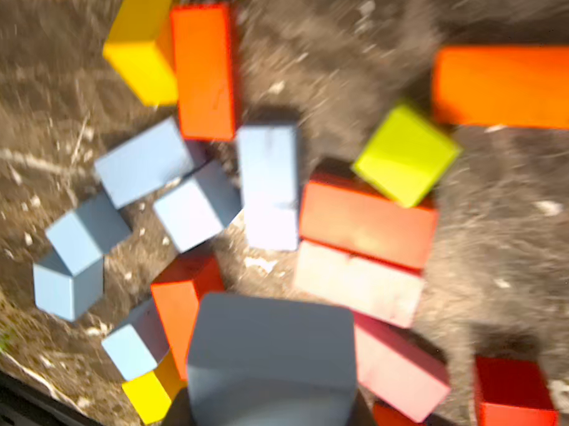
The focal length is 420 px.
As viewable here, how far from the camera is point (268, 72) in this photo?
20.2 centimetres

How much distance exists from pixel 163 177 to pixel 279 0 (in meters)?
0.104

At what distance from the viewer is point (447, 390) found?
0.222m

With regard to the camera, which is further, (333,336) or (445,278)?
(445,278)

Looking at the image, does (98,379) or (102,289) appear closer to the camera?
(102,289)

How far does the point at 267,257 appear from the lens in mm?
242

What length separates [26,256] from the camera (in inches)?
11.71

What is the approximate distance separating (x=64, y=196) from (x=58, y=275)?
4.9cm

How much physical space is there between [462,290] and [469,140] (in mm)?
71

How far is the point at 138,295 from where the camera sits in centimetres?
28.0

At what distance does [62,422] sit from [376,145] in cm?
33.6

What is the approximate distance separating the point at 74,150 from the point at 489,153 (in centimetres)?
23.0

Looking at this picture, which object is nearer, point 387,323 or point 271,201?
point 271,201

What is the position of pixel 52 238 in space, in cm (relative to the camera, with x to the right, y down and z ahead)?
(-13.6, 1.3, 24.2)

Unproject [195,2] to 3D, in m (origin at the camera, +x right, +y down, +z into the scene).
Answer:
(-0.045, -0.099, 0.199)

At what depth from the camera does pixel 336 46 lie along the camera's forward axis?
0.622ft

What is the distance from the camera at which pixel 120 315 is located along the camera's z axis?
29.1cm

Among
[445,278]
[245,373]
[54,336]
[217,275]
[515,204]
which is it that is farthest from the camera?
[54,336]

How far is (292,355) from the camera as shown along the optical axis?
3.15 inches

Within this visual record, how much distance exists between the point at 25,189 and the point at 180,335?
0.471 feet

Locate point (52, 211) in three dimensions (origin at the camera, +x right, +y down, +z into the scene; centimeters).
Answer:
(-15.6, -0.2, 27.5)

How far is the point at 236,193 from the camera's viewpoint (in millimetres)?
228

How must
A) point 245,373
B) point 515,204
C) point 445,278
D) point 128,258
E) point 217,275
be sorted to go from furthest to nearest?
point 128,258 → point 217,275 → point 445,278 → point 515,204 → point 245,373
